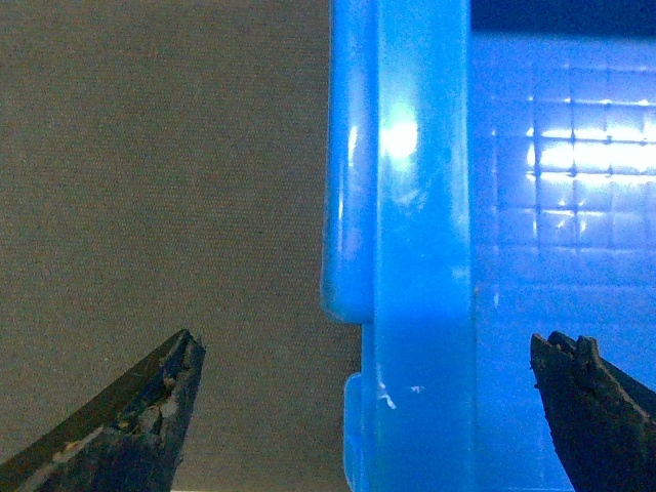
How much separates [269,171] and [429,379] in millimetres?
188

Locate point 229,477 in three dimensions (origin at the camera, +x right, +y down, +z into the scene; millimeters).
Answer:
(-58, 119, 222)

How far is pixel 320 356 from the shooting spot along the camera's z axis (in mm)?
227

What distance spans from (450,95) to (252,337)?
18.7cm

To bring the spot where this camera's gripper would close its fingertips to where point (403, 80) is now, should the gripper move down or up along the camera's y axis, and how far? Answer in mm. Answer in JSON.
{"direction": "up", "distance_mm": 51}

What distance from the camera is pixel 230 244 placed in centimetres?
23.2

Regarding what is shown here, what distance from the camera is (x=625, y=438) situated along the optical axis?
74 mm

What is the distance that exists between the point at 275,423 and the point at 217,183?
137mm

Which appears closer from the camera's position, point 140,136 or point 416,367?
point 416,367

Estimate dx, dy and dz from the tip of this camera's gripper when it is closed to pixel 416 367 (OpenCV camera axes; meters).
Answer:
(0.004, -0.004, -0.032)

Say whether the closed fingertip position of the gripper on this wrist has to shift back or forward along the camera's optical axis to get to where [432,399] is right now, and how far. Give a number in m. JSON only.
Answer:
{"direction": "back", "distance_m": 0.031}

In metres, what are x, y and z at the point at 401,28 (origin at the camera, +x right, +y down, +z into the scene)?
(0.010, -0.038, 0.068)

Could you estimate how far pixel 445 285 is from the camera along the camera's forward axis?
0.068m

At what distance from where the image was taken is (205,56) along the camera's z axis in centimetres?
24.1

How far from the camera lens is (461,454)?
0.074 metres

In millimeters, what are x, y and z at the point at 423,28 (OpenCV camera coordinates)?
(14, -38, 68)

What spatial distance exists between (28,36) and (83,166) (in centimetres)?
8.4

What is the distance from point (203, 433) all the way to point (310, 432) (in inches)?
2.34

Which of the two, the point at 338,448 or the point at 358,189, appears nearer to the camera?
the point at 358,189

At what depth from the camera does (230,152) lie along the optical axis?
23.6cm

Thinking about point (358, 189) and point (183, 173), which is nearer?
point (358, 189)

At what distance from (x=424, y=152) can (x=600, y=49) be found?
0.232 metres

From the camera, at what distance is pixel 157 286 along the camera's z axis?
22.9 centimetres

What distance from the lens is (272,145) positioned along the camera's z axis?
23.7cm

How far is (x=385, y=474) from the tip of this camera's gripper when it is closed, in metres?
0.037
